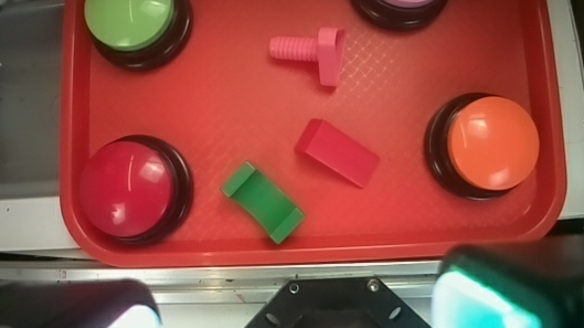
Am I right that the green arch block at column 262, row 202 is wider than 2 centimeters? Reply YES or NO.
Answer: YES.
What's the grasp width for the red wedge block at column 338, row 152? Answer in cm.
Answer: 3.1 centimeters.
Estimate how far the red tray at column 88, row 233 lies from the pink toy bolt at column 310, row 53 in the physical scene. Answer in cm.
Answer: 22.9 centimeters.
Longest visible extent of the green arch block at column 262, row 202? Answer in cm.
Answer: 6.2 centimeters.
Checking: how far is the red wedge block at column 338, row 152 from the green arch block at column 262, row 202? Answer in cm.
Answer: 7.2 centimeters.
